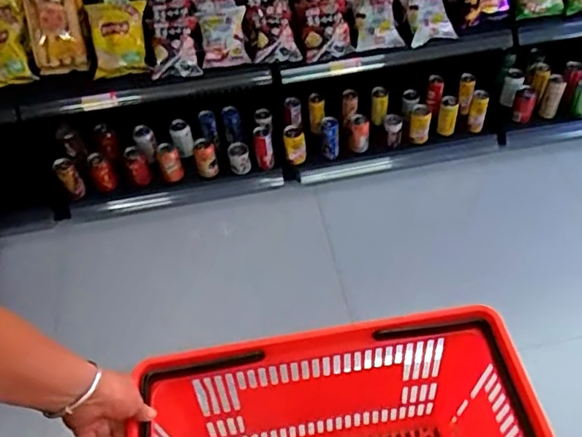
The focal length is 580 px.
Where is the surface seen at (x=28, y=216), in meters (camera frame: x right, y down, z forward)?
(-0.746, -0.004, 1.683)

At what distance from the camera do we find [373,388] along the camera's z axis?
0.80 meters

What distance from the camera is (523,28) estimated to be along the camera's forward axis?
1517 mm

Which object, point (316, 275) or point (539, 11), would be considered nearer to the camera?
point (539, 11)

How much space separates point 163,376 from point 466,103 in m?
1.32

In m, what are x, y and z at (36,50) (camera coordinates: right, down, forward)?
(-0.677, -0.446, 1.589)

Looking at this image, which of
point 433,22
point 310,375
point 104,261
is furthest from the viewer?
point 104,261

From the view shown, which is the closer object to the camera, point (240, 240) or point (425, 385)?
point (425, 385)

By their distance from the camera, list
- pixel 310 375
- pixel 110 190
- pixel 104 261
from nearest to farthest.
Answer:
pixel 310 375, pixel 110 190, pixel 104 261

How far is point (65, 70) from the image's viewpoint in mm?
1581

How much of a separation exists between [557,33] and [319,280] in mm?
991

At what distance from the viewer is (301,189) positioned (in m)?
1.77

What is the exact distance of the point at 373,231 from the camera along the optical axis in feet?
5.98

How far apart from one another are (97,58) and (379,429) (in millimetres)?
1203

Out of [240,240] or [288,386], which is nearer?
[288,386]

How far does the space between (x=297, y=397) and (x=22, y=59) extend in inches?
49.80

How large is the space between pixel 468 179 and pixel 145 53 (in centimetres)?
101.3

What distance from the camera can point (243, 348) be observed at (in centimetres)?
72.5

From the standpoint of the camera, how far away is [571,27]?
1501mm

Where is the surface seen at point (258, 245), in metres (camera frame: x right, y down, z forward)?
(-0.103, 0.089, 1.865)

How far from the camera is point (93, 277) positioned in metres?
1.92

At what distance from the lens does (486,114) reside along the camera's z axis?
175.2cm

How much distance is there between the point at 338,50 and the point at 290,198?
1.579ft
